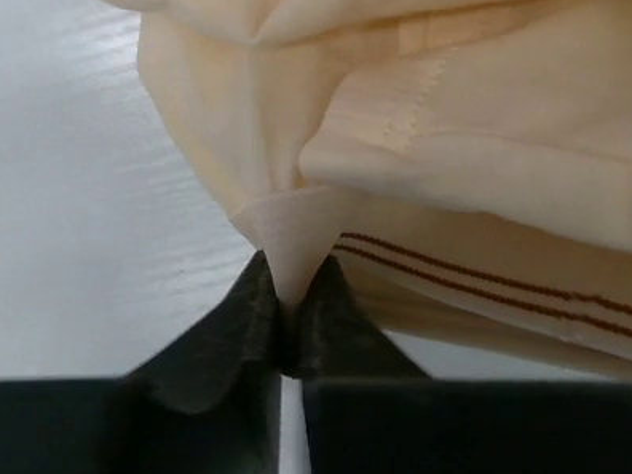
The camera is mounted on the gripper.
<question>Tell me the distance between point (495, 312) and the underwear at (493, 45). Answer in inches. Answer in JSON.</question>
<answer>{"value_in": 2.3}</answer>
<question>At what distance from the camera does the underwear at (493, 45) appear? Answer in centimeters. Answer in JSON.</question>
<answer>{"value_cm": 11.9}</answer>
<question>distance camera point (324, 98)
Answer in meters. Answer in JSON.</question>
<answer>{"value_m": 0.130}</answer>
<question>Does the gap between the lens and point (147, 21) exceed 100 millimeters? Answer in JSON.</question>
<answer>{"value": true}</answer>
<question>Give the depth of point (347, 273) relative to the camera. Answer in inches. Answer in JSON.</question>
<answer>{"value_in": 5.8}</answer>
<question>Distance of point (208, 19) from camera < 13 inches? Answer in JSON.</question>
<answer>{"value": true}</answer>
